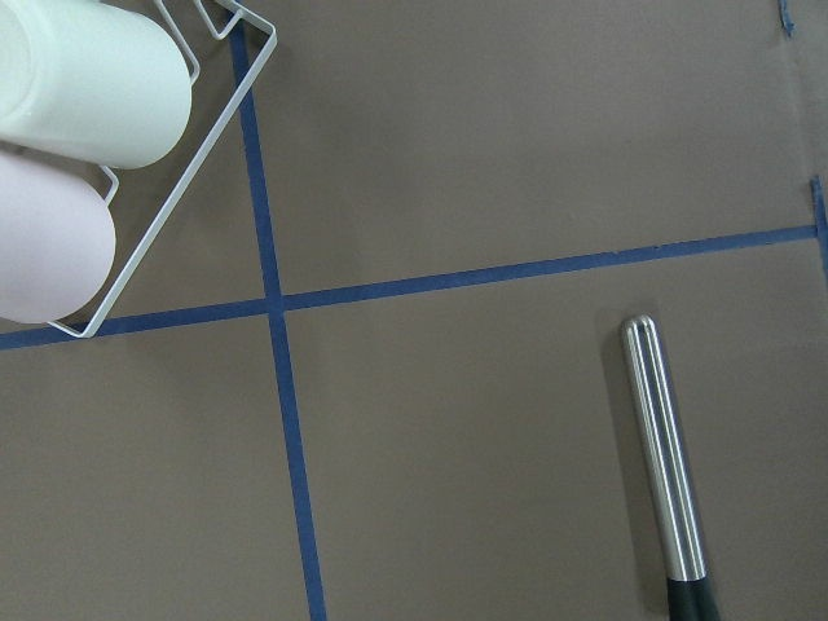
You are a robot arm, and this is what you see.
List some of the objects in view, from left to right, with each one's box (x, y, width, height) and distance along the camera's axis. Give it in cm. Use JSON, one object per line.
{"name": "white cup", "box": [0, 0, 191, 168], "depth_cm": 23.9}
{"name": "white cup", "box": [0, 150, 115, 173], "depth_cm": 25.3}
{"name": "silver metal utensil handle", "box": [622, 316, 84, 266], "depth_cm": 40.5}

